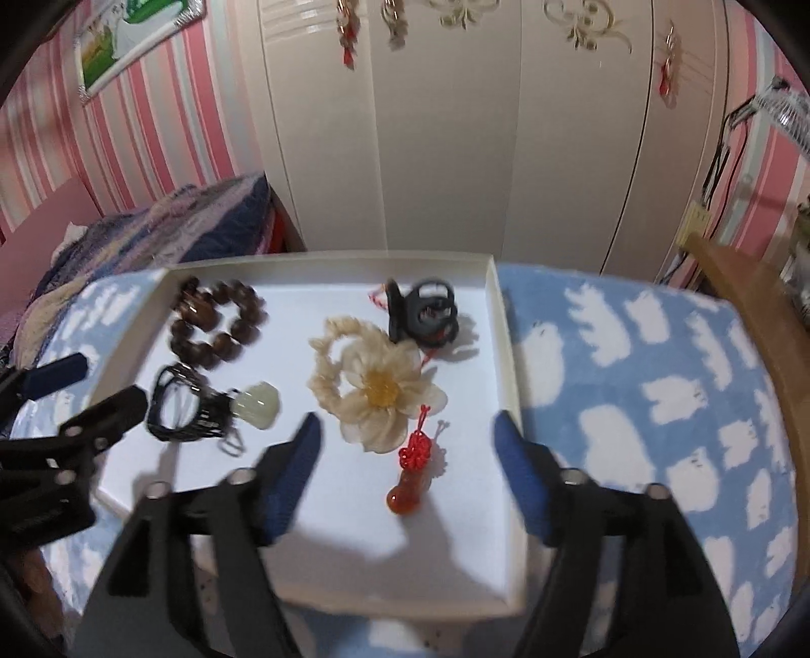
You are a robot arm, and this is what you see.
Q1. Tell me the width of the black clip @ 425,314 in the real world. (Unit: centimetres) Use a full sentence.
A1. To fit around the black clip @ 425,314, the fingers should spread 4.4 centimetres.

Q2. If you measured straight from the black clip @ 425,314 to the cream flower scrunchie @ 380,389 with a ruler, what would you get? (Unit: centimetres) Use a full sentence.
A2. A straight line from the black clip @ 425,314 to the cream flower scrunchie @ 380,389 would be 5.7 centimetres long.

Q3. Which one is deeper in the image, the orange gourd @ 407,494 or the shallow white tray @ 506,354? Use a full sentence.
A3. Between the shallow white tray @ 506,354 and the orange gourd @ 407,494, the object deeper in the scene is the shallow white tray.

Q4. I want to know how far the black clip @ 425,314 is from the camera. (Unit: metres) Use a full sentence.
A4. From the lens, the black clip @ 425,314 is about 0.201 metres away.

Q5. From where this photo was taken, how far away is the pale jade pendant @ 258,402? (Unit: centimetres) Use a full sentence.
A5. Measured from the camera, the pale jade pendant @ 258,402 is 18.9 centimetres away.

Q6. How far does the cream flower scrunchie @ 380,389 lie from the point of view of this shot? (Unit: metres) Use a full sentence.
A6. The distance from the camera to the cream flower scrunchie @ 380,389 is 0.177 metres.

